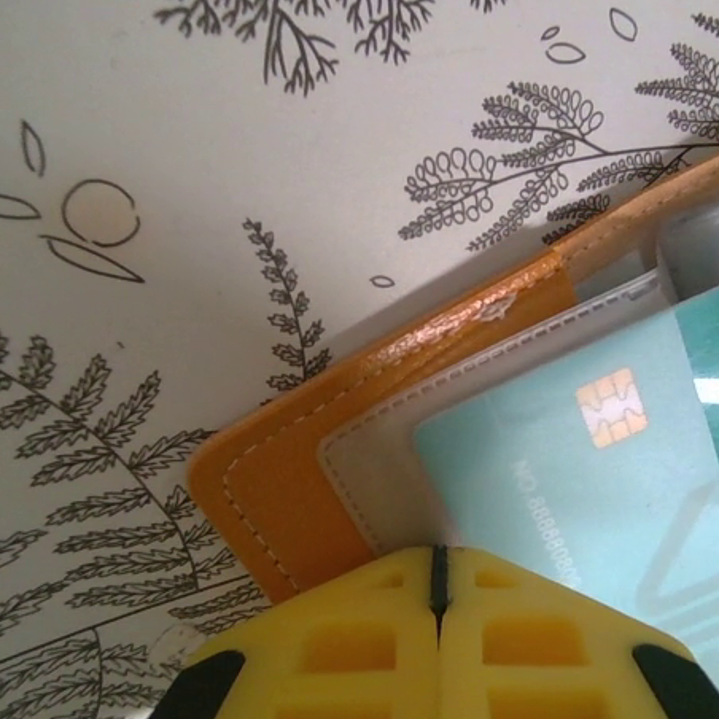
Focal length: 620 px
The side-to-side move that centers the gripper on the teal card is 0.028 m right.
